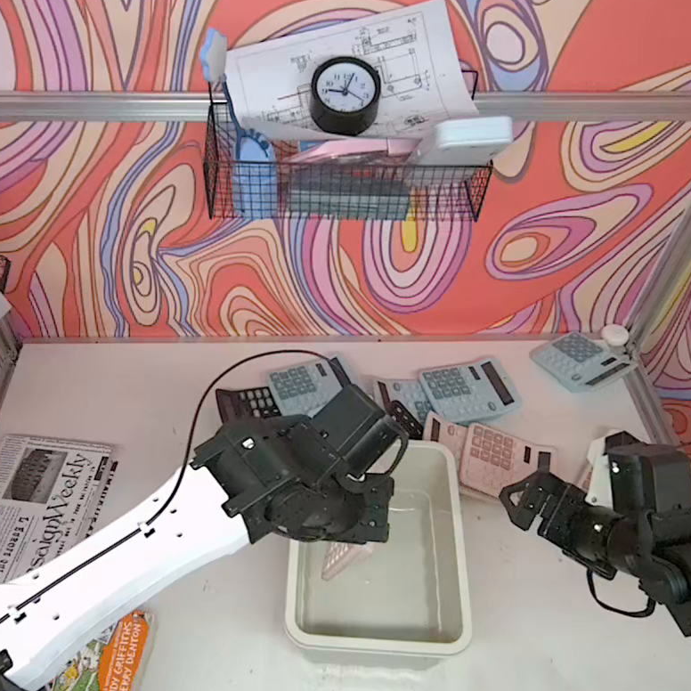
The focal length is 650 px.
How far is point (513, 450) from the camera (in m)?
1.032
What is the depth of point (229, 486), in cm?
46.5
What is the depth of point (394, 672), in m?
0.847
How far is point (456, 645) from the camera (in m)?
0.729
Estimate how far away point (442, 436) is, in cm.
103.5
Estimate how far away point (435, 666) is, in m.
0.838
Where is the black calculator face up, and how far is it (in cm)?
(244, 405), 109.9 cm
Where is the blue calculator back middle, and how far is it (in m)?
(472, 392), 1.110 m
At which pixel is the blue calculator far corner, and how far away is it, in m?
(578, 361), 1.167 m
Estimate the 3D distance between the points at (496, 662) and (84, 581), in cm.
62.8
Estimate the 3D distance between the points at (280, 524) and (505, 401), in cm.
71.8
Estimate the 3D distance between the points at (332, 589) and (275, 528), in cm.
47.5
